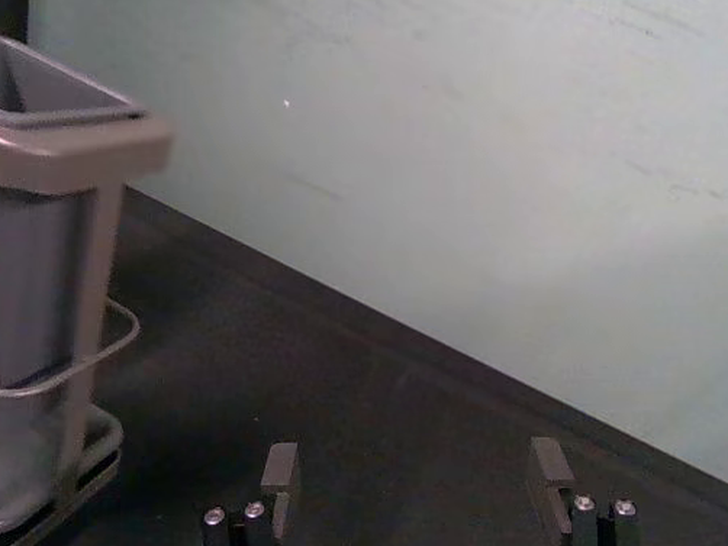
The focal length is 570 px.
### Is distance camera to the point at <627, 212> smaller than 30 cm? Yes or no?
No.

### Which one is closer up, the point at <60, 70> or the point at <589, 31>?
The point at <60, 70>.

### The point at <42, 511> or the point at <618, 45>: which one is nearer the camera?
The point at <42, 511>.

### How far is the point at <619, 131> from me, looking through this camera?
60.6 cm.

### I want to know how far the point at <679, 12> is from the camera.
54.9 cm.

